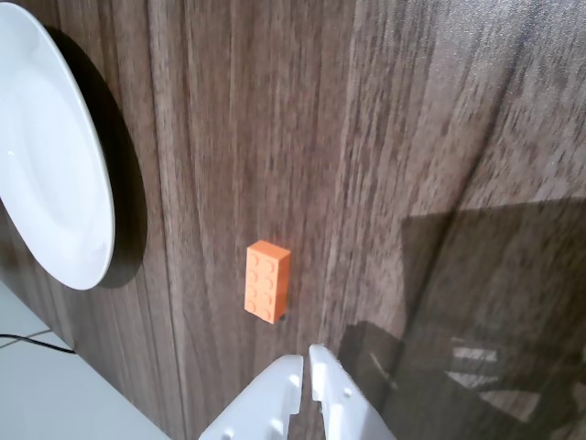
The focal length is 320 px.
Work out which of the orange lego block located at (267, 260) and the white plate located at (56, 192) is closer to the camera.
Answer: The orange lego block.
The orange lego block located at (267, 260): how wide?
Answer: ~1.9 centimetres.
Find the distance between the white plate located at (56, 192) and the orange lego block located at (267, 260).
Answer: ~18.4 centimetres.
